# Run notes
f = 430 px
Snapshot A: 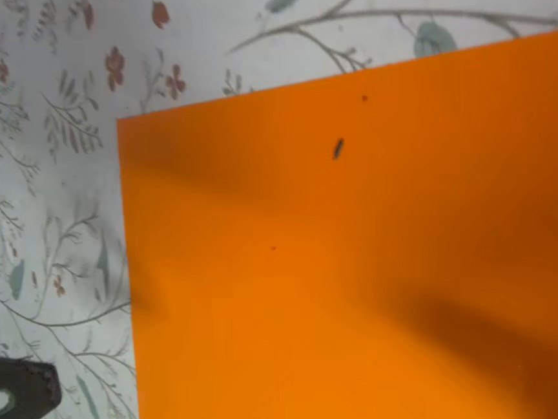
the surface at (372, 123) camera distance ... 0.12 meters
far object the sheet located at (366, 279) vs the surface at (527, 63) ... the sheet located at (366, 279)
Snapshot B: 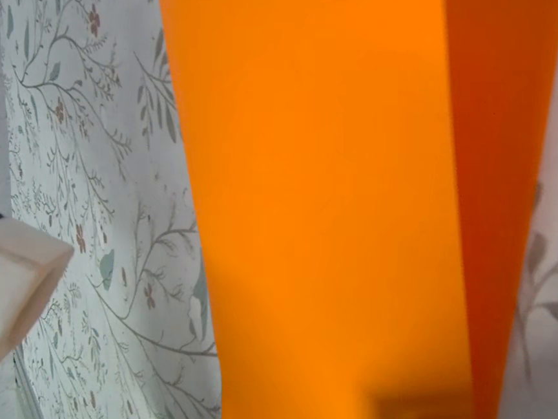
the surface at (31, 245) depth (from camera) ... 0.14 meters
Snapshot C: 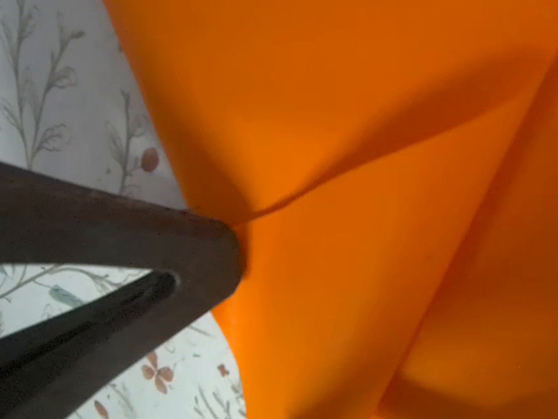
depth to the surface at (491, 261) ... 0.08 meters
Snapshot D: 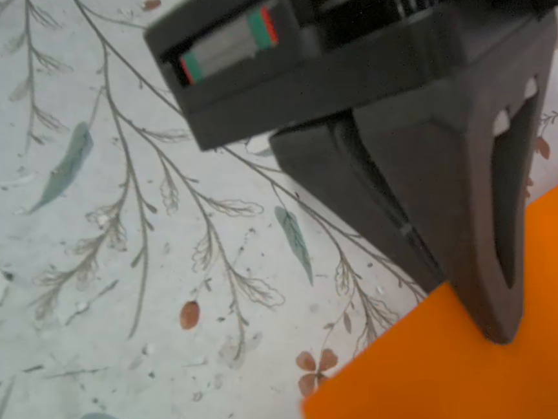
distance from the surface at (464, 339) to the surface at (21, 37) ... 0.19 meters
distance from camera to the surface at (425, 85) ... 0.06 meters
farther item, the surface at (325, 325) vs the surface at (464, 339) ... the surface at (325, 325)
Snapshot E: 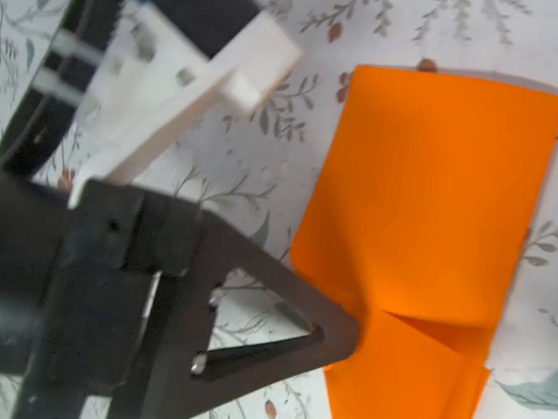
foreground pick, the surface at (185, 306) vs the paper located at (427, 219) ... the surface at (185, 306)
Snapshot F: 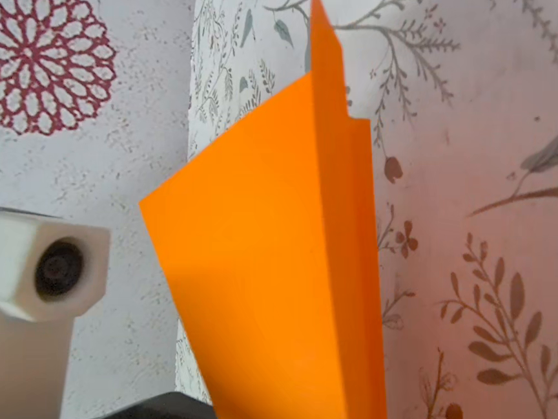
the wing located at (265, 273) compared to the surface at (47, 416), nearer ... the wing located at (265, 273)
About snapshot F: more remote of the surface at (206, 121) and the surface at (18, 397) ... the surface at (206, 121)
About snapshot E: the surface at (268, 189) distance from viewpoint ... 0.23 meters
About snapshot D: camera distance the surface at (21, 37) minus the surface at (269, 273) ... 0.04 meters
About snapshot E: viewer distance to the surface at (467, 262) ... 0.16 meters
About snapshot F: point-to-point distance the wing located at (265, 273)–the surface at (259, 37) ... 0.24 meters
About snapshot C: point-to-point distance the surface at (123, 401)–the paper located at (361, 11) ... 0.15 meters
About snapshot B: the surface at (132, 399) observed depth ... 0.25 meters
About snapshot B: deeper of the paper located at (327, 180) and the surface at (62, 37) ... the surface at (62, 37)
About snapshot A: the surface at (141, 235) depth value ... 0.21 meters
